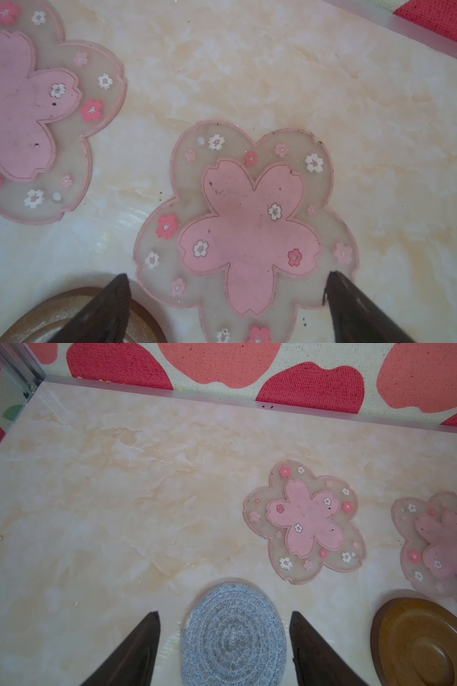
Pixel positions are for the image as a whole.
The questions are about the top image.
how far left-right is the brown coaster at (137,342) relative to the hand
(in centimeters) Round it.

left 5

